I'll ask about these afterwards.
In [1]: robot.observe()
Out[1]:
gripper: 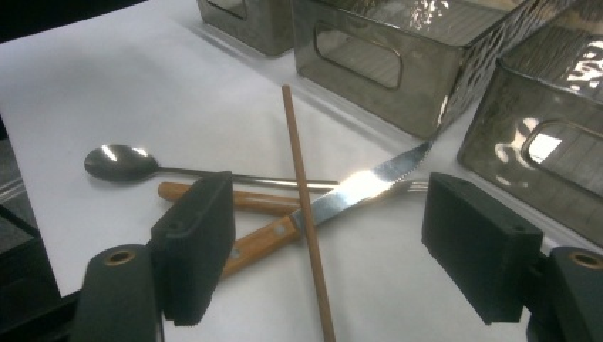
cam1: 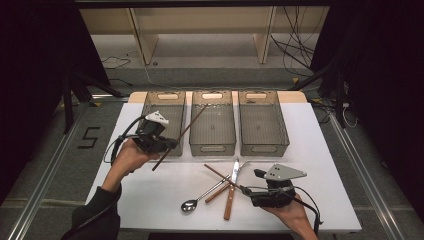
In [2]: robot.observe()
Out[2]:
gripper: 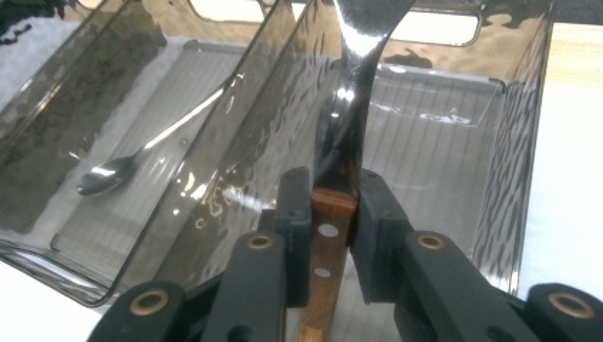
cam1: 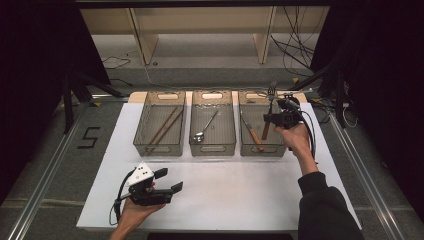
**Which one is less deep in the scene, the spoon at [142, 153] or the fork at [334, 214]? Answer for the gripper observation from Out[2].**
the fork

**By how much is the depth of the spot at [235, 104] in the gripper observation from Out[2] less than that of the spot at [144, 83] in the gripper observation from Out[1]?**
9.3 cm

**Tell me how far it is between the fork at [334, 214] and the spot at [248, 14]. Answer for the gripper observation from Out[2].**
27.7 cm

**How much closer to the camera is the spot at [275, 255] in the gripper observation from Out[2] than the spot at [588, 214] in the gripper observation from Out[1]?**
10.0 cm

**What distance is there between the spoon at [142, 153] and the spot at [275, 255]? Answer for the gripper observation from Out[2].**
27.3 cm

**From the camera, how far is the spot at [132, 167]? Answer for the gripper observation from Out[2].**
28.5 cm

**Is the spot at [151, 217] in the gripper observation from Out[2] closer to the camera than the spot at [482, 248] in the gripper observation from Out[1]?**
nope

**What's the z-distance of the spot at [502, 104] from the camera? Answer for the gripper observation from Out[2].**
24.0 cm

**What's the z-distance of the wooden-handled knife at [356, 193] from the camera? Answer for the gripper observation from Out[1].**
18.8 cm

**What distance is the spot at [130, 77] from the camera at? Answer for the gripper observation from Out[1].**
31.7 cm

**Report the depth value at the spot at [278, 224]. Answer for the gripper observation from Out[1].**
17.6 cm

